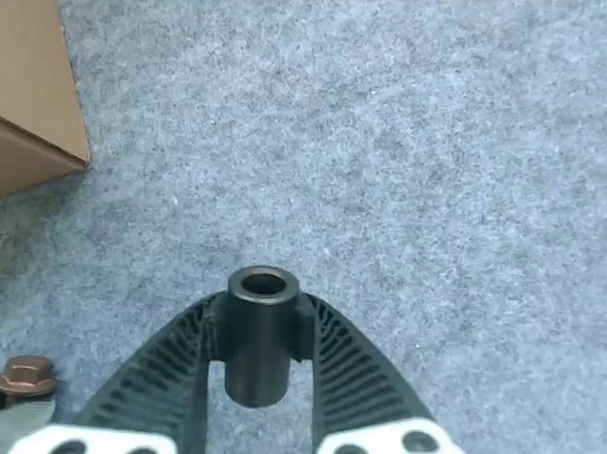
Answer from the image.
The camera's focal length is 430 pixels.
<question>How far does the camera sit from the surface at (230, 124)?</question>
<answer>The camera sees the surface at (230, 124) at a depth of 17.0 cm.</answer>
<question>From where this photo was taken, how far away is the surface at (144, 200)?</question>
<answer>The range from the camera to the surface at (144, 200) is 16.9 cm.</answer>
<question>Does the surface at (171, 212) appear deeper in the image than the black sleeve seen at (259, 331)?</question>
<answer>Yes.</answer>
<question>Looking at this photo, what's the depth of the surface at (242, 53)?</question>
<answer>The camera sees the surface at (242, 53) at a depth of 17.5 cm.</answer>
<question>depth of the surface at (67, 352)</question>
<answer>The surface at (67, 352) has a depth from the camera of 16.3 cm.</answer>
